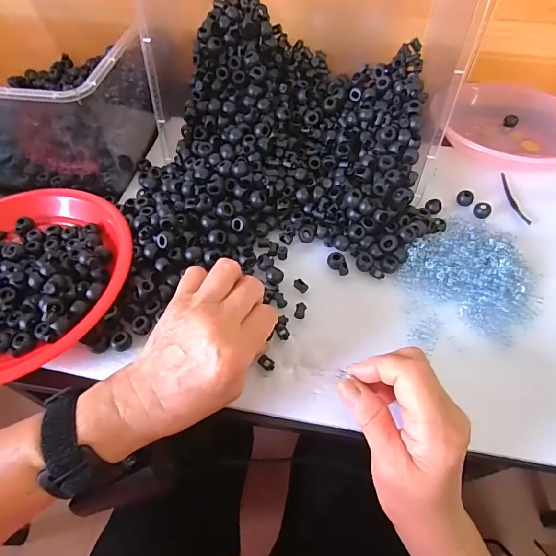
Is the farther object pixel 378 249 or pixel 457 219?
pixel 457 219

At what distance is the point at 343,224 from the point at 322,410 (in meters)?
0.192

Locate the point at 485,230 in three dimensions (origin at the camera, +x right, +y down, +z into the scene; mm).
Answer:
(219, -50, 405)

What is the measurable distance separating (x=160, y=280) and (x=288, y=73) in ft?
0.967

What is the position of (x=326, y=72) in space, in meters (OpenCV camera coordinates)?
(0.059, -0.251, 0.467)

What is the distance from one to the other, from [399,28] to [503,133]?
207mm

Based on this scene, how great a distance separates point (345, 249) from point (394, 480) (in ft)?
0.727

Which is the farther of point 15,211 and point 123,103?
point 123,103

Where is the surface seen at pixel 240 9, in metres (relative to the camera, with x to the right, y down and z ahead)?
(-0.043, -0.309, 0.441)

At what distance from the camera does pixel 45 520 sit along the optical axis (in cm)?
92.6

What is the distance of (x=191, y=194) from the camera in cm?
40.1

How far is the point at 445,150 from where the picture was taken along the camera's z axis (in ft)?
1.596

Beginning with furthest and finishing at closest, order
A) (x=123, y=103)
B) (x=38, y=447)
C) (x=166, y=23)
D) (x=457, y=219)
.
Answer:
(x=166, y=23)
(x=123, y=103)
(x=457, y=219)
(x=38, y=447)

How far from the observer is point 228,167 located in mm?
407

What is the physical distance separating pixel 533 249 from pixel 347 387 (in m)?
0.276

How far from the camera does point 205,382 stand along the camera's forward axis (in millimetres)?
254

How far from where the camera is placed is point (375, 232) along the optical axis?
393mm

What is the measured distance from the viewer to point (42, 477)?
23.6 centimetres

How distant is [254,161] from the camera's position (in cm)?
41.4

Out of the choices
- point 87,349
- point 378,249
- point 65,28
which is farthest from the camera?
point 65,28

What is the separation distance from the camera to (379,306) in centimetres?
36.0

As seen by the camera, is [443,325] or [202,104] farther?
[202,104]

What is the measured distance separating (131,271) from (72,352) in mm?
88
